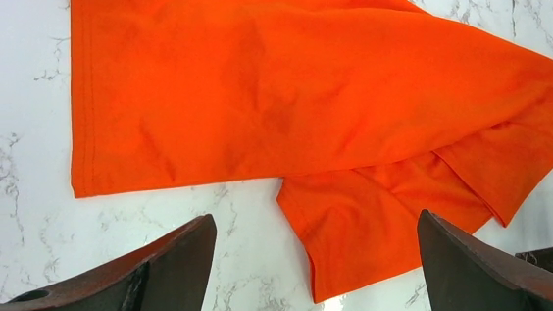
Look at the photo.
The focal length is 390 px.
Horizontal alignment with the cloth at pixel column 233, row 59 requires moving which way, left or right?
Left
Would the hand remain short of the cloth at pixel column 233, row 59 following a 60 cm forward move along its axis?
No
